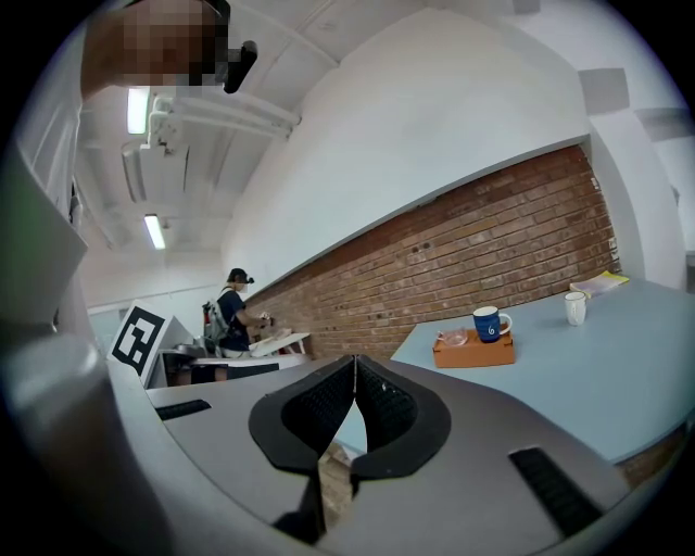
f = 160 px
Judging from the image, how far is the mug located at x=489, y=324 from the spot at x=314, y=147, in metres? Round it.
1.58m
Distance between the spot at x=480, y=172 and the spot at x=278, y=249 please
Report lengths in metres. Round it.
1.72m
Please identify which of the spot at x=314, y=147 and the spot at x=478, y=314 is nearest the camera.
the spot at x=478, y=314
